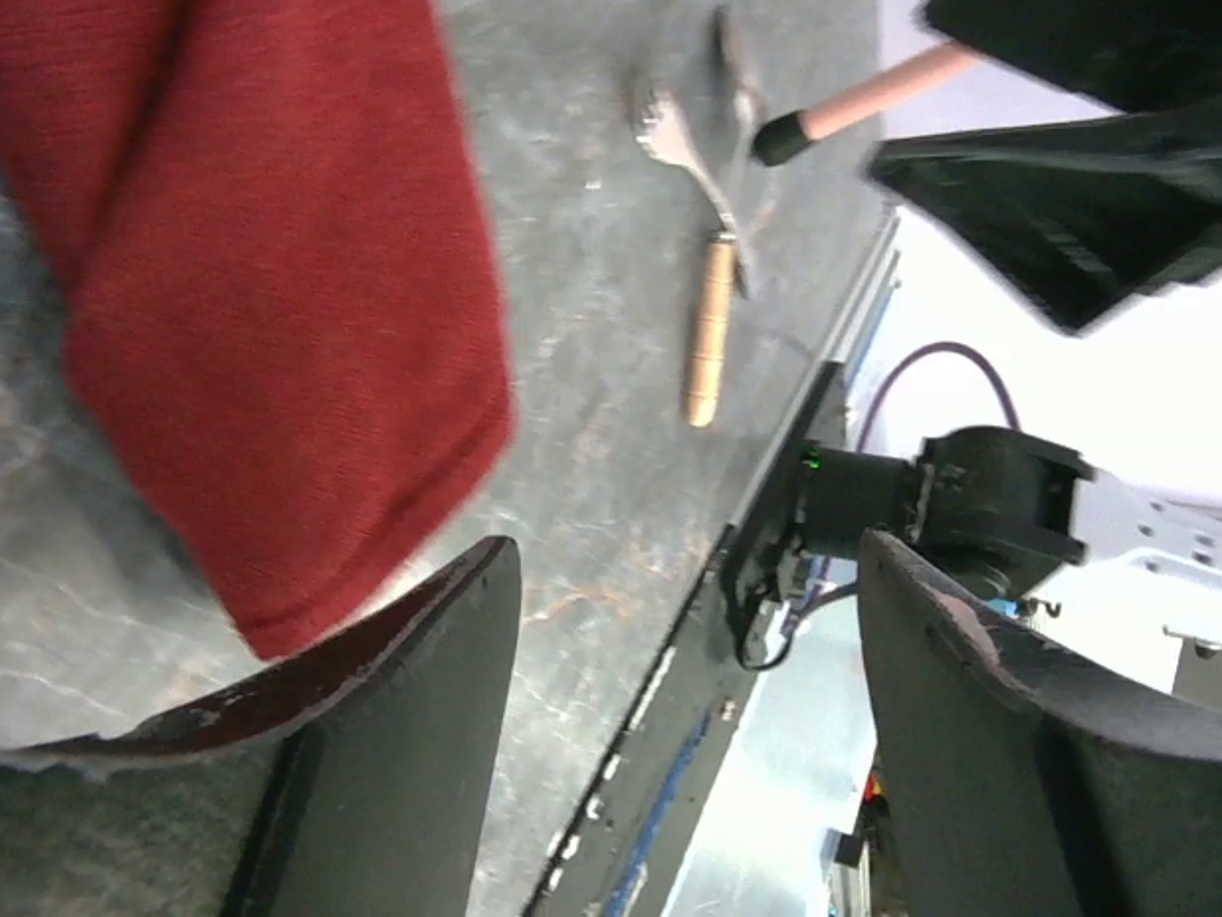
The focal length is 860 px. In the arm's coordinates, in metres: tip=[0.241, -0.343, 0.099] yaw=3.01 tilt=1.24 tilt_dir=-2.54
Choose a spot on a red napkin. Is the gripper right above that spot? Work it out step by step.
Red napkin: at (216, 109)
Spot straight below the gripper: (429, 515)
Error right in the picture ~ -0.038 m
Error up in the picture ~ 0.073 m
Picture right, in the arm's axes = (cos(yaw), sin(yaw)) = (cos(3.01), sin(3.01)) = (-0.991, 0.131)
Picture up, in the arm's axes = (-sin(yaw), cos(yaw)) = (-0.131, -0.991)
Move = error right * picture right + error up * picture up = -0.038 * (-0.991, 0.131) + 0.073 * (-0.131, -0.991) = (0.028, -0.077) m
Target = tip + move = (0.241, -0.343) + (0.028, -0.077) = (0.269, -0.420) m
Distance to move = sqrt(0.028**2 + (-0.077)**2) = 0.082 m
Lined up (within 0.02 m)? 0.082 >= 0.02, so no
